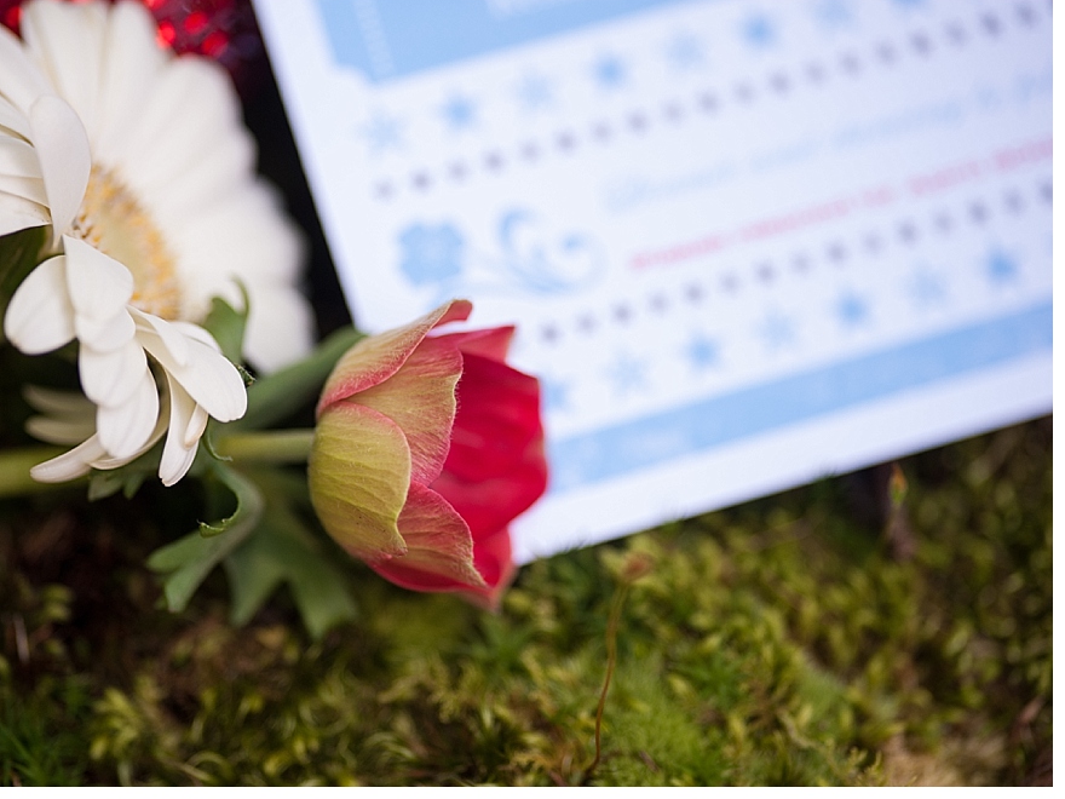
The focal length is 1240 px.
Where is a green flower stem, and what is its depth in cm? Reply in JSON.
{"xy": [19, 480], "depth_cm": 18.7}
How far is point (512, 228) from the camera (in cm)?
21.5
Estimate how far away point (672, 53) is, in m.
0.221
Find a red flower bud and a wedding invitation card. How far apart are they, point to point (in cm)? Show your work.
Red flower bud: pixel (430, 454), depth ≈ 15.8 cm
Wedding invitation card: pixel (697, 223), depth ≈ 21.9 cm
Offset in the image plane ≈ 6.0 cm
Depth offset = 21.9 − 15.8 = 6.1 cm
Distance = √(offset in the image plane² + depth offset²) = √(6.0² + 6.1²) = 8.6 cm
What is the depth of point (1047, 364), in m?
0.224
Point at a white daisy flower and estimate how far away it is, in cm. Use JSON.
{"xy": [104, 205], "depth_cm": 18.2}
